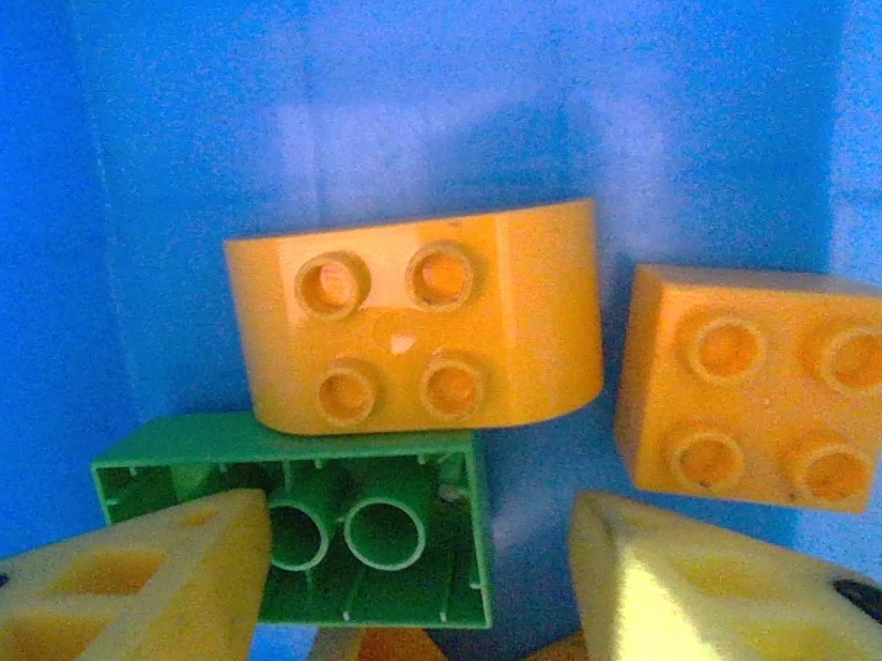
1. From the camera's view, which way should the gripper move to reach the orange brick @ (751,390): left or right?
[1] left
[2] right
2
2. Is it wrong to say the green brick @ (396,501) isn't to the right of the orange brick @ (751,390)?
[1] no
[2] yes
1
